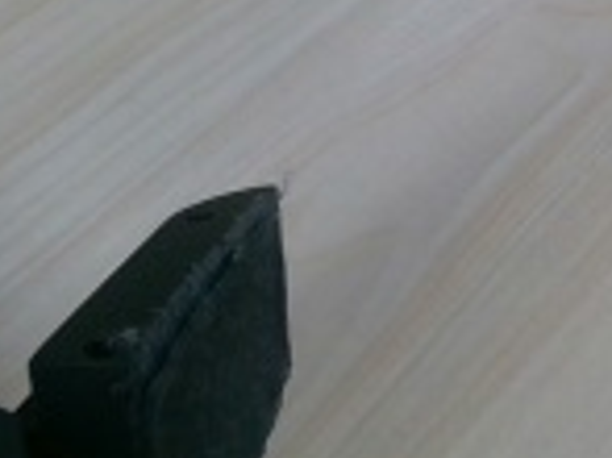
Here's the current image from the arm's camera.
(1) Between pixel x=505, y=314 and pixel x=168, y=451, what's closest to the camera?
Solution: Pretty sure it's pixel x=168, y=451.
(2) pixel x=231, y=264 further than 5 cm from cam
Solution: Yep
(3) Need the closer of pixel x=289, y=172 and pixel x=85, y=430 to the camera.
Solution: I'd say pixel x=85, y=430.
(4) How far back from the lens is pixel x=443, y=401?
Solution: Somewhere near 22.5 cm.
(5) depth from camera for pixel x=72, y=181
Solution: Around 24.5 cm.
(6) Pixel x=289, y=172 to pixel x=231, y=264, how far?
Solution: They're about 15.6 cm apart.
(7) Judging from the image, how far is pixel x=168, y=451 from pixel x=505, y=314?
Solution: Looks like 16.7 cm.
